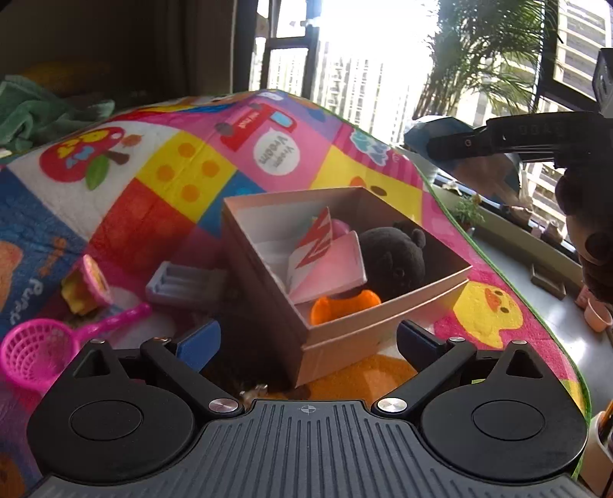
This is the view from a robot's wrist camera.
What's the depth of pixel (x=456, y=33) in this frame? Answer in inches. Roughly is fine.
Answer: Approx. 46 in.
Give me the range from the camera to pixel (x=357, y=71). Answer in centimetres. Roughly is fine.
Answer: Approx. 211 cm.
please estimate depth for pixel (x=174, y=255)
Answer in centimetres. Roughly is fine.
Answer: Approx. 31 cm.
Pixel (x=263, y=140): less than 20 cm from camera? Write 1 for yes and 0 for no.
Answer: 0
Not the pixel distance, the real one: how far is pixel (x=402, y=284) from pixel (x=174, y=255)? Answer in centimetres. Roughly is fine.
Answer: Approx. 25 cm.
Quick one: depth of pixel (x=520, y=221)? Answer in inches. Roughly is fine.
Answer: Approx. 61 in.
